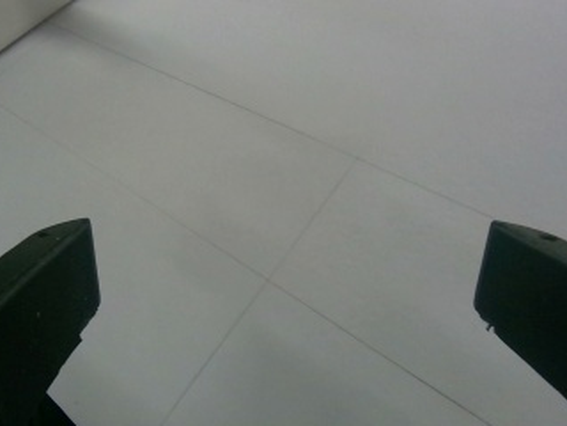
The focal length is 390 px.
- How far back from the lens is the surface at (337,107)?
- about 25.7 cm
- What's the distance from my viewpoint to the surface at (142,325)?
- about 19.4 cm
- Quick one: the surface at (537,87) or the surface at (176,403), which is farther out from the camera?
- the surface at (537,87)
